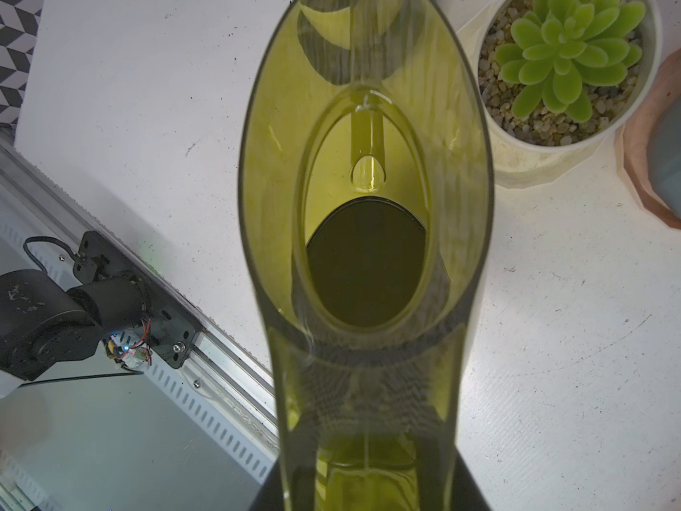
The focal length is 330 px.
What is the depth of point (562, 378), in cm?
28.4
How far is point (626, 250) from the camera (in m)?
0.257
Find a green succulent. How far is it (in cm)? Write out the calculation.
Pixel: (568, 50)
Opposite edges: (523, 16), (613, 85)
Span in the image = sqrt((613 - 523)^2 + (85 - 16)^2) = 113 px
Real span: about 5.6 cm
Depth = focal length * real span / span in the image = 330 * 5.6 / 113 = 16.4 cm
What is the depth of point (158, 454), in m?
0.431
